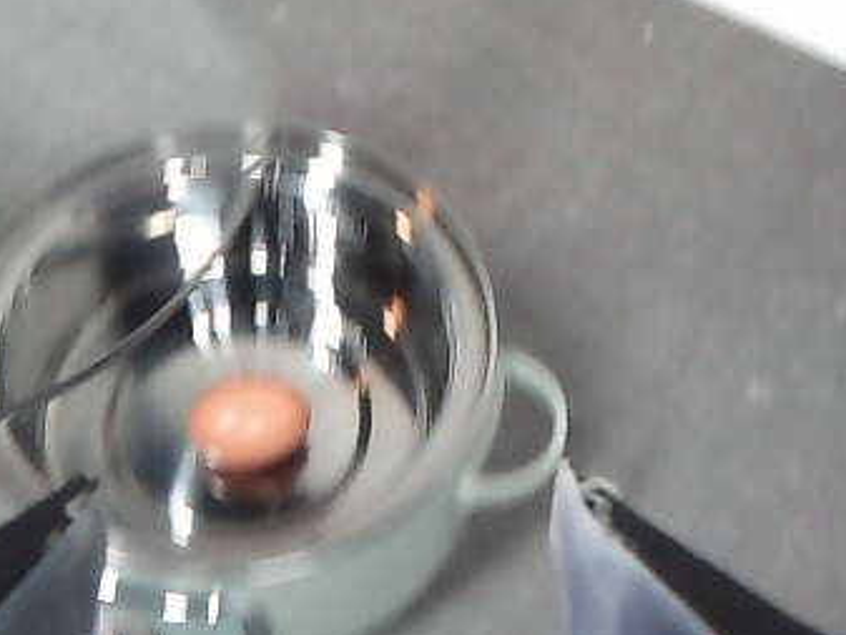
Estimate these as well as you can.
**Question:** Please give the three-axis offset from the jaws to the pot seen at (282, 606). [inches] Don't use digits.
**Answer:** one inch to the left; eight inches down; ten inches forward

